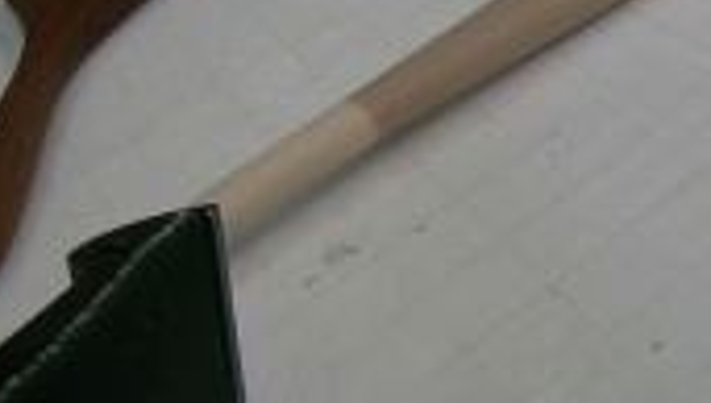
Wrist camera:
Prompt: If you stretched a string from point column 81, row 151 straight to point column 617, row 68, how long would it be? Answer in a sentence.
Response: It comes to 16.3 centimetres.

Prompt: From where the camera sits, does point column 143, row 97 lie nearer than point column 288, row 288? Reply YES or NO.
Response: NO

Prompt: Please identify which of point column 355, row 355 and point column 617, row 68 is nearest the camera. Tell me briefly.
Response: Going with point column 355, row 355.

